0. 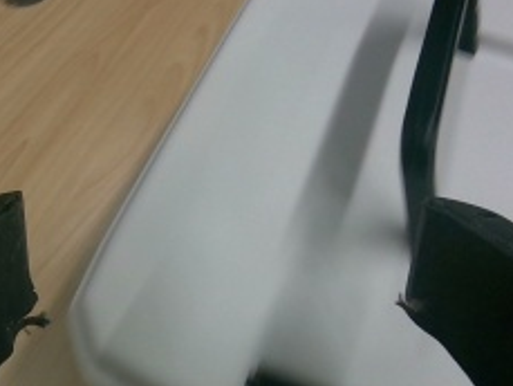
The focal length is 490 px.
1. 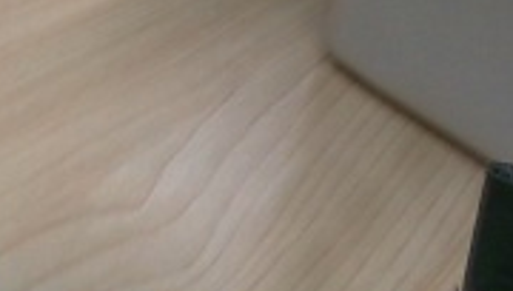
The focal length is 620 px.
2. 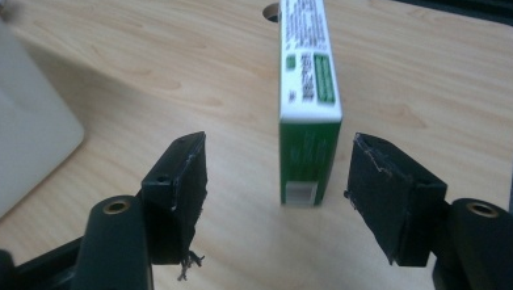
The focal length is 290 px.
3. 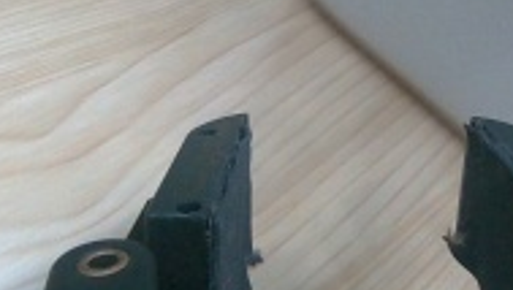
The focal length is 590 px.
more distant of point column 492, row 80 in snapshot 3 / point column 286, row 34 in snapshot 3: point column 286, row 34 in snapshot 3
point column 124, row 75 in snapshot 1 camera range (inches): 8.6
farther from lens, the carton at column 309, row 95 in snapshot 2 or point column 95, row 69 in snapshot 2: point column 95, row 69 in snapshot 2
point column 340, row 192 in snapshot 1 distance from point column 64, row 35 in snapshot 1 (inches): 4.6
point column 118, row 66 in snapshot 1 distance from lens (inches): 8.7
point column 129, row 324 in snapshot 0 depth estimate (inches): 4.8
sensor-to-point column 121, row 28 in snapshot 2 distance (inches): 13.6
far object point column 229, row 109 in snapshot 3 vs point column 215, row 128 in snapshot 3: point column 229, row 109 in snapshot 3
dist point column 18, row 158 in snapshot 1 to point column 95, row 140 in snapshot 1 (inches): 1.0
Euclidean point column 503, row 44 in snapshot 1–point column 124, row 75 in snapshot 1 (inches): 4.7
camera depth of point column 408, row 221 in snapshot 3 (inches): 6.1
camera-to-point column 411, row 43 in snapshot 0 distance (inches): 7.6
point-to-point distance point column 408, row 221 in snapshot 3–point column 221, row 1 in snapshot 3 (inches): 3.8
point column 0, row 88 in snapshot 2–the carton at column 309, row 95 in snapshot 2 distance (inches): 7.0
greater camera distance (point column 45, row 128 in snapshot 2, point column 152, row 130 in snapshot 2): point column 152, row 130 in snapshot 2
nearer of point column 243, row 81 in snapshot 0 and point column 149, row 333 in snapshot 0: point column 149, row 333 in snapshot 0
